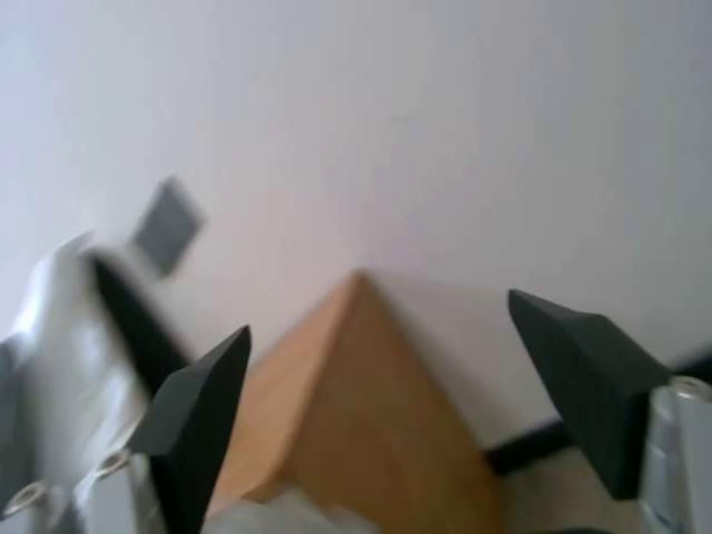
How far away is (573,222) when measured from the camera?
20.37 inches

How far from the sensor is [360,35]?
500 millimetres

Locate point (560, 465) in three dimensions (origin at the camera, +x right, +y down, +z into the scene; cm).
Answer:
(36.7, 26.1, 64.1)

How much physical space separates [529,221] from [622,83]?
169 mm

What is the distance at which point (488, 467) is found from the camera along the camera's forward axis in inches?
26.64

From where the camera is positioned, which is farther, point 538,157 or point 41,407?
point 41,407

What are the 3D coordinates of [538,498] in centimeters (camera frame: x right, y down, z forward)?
(32.4, 30.2, 63.5)

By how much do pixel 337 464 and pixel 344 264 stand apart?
0.973 ft

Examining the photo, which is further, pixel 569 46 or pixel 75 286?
pixel 75 286

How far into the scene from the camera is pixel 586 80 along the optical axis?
0.449 m

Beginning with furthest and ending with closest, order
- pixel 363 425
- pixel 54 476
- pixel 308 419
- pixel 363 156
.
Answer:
1. pixel 54 476
2. pixel 363 156
3. pixel 363 425
4. pixel 308 419

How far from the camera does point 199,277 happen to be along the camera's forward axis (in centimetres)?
75.8

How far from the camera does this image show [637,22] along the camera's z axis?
414 mm

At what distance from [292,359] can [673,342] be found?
589 millimetres

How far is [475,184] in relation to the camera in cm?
53.5

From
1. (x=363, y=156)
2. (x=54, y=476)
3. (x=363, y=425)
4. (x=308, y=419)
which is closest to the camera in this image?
(x=308, y=419)

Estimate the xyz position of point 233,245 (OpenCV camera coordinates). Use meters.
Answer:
(-0.241, -0.040, 0.701)

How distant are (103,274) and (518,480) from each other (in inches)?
35.93

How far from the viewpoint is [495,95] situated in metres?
0.483

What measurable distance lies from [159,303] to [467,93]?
2.385 ft

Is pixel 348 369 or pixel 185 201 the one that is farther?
pixel 185 201

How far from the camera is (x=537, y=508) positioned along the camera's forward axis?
625 millimetres

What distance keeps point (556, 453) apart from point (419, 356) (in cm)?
29.6
